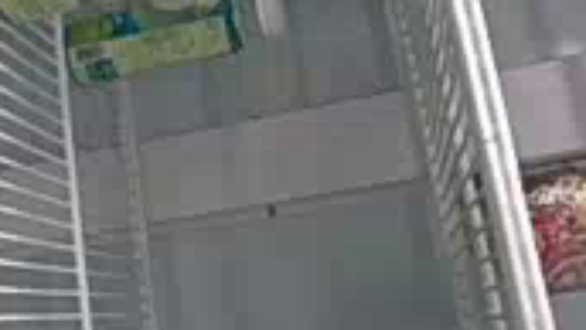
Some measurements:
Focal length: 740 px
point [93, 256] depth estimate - 26.0 inches
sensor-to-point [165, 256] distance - 28.6 inches
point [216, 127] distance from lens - 29.5 inches
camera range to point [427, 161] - 27.7 inches
